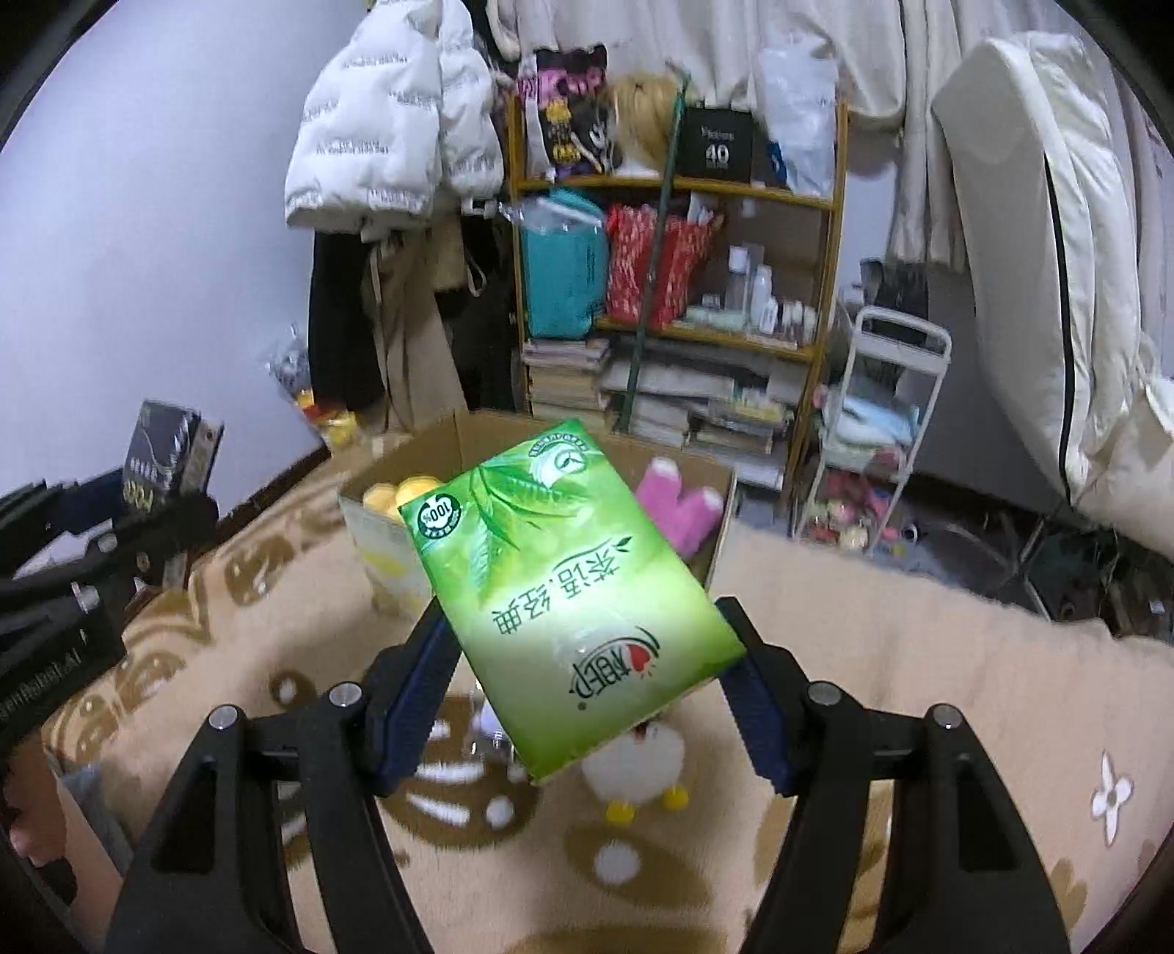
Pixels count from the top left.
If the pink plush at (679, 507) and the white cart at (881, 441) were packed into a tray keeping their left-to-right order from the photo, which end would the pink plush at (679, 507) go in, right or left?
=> left
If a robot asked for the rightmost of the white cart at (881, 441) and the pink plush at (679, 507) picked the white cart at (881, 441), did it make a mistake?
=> no
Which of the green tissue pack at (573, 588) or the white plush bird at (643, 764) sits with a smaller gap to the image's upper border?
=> the green tissue pack
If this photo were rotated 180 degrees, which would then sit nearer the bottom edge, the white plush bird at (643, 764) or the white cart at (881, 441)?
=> the white cart
